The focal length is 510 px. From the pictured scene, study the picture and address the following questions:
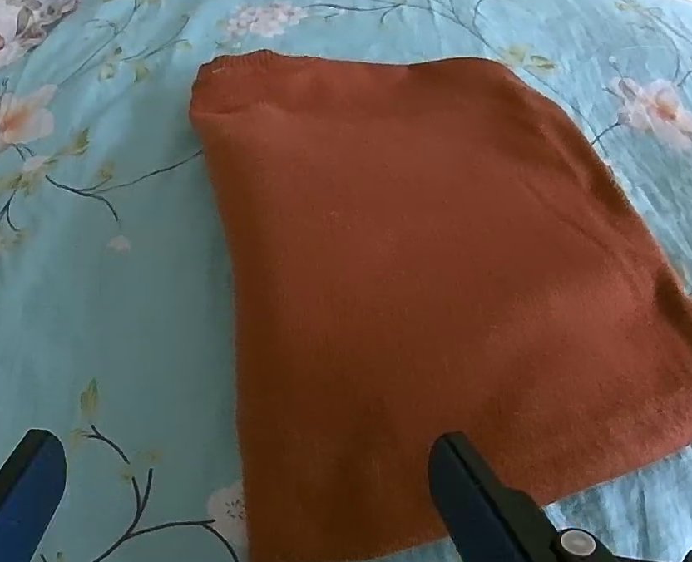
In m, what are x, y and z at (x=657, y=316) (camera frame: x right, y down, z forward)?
(0.160, 0.016, 0.227)

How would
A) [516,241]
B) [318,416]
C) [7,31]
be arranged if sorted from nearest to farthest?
[318,416] < [516,241] < [7,31]

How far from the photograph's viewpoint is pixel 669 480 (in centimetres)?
19.7

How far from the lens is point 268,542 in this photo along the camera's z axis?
0.539 ft

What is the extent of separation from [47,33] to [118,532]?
1.618 feet

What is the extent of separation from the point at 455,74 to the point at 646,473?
274 millimetres

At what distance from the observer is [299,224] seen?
23.0 centimetres

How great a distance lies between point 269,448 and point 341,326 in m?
0.055

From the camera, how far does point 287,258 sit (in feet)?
0.711

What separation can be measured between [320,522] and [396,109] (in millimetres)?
248

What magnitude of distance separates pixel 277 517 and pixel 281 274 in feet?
0.317

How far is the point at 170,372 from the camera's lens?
22.5 centimetres

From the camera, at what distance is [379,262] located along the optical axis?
22.3 centimetres

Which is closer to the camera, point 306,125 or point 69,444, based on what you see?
point 69,444

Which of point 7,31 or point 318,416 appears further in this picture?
point 7,31

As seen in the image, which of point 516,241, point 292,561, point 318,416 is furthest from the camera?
point 516,241

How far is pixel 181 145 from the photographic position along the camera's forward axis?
0.330 m

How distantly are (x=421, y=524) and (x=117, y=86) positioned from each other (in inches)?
15.21

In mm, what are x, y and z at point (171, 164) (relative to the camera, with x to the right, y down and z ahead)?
(-112, -78, 318)

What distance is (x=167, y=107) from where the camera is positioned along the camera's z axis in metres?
0.356

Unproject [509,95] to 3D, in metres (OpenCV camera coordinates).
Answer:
(0.112, -0.121, 0.315)

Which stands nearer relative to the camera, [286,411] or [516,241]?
[286,411]

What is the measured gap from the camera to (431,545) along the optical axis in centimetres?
17.7
